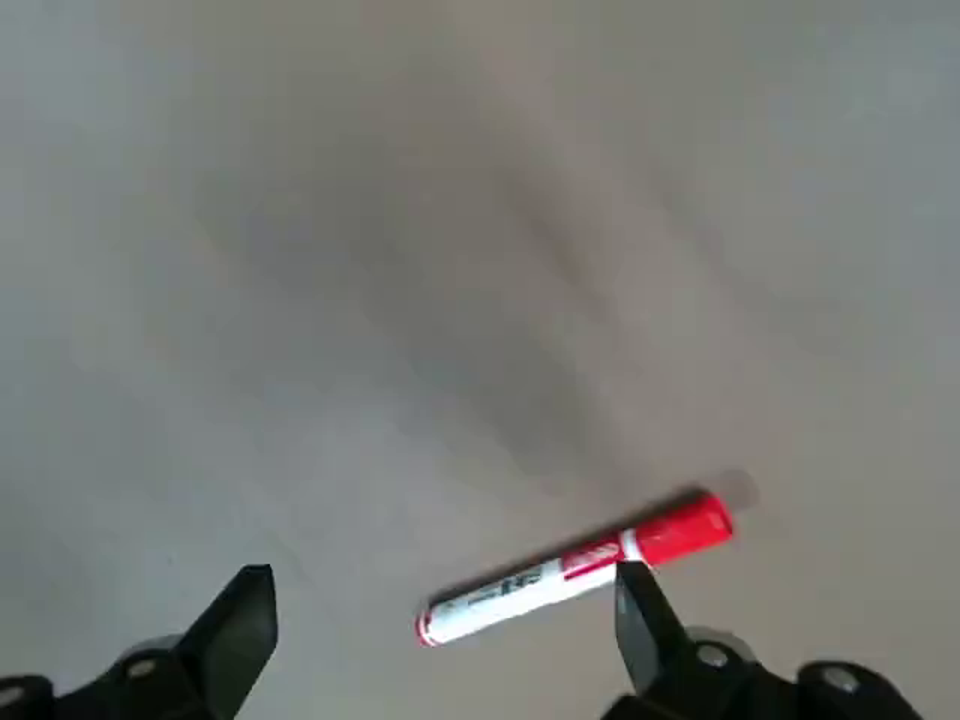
**Which direction, left or right, aligns the end effector with the marker at (695,525)?**
right

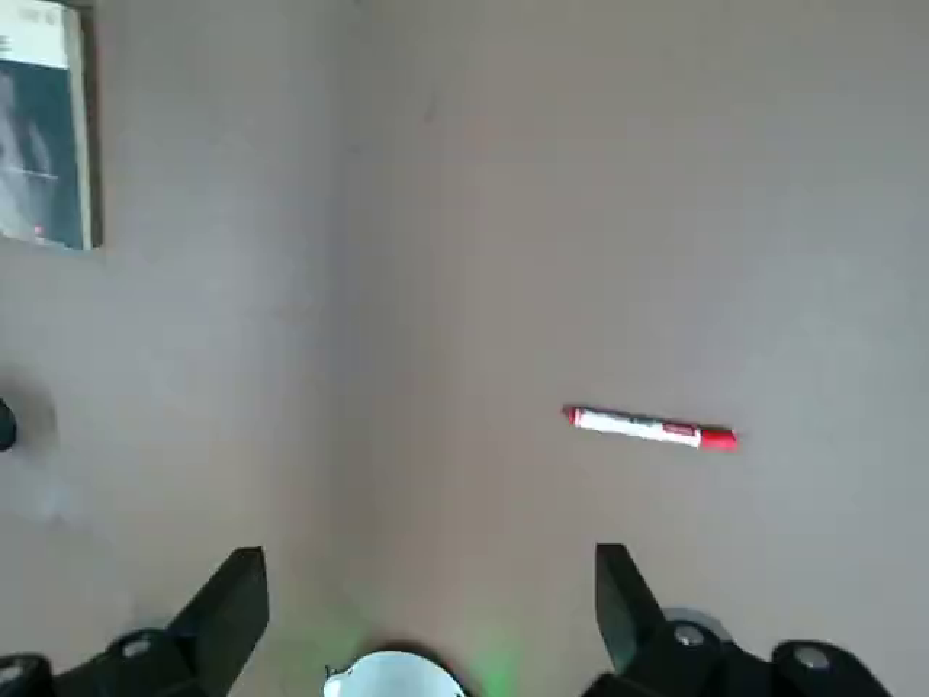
**Which direction, left or right, aligns the end effector with the marker at (582,417)?**
right

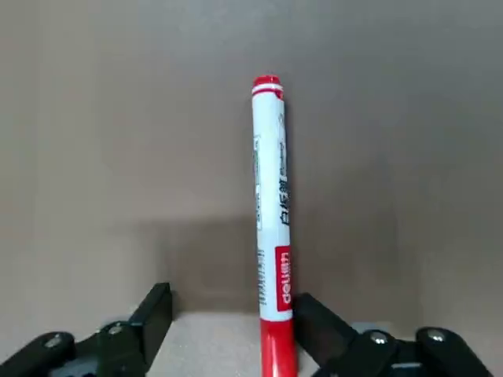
**Which direction, left or right, aligns the end effector with the marker at (269,145)?**
right

